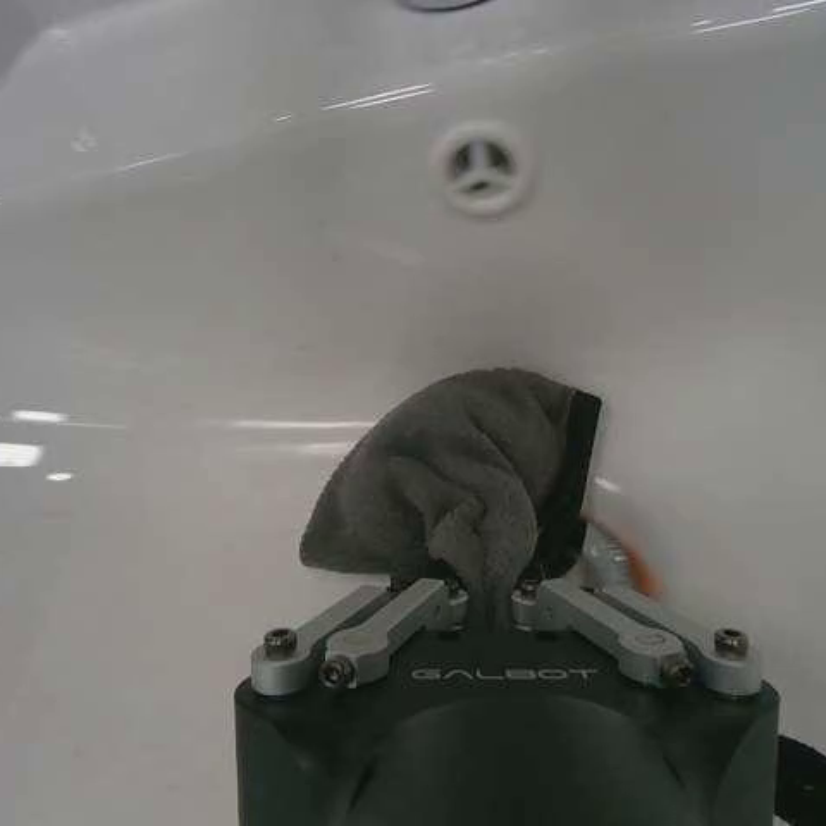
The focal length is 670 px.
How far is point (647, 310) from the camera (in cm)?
20.6
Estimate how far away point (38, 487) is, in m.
0.265
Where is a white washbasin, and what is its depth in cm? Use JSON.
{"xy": [166, 345], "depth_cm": 23.8}
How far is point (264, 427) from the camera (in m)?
0.249
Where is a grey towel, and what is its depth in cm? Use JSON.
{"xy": [456, 474], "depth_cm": 20.0}
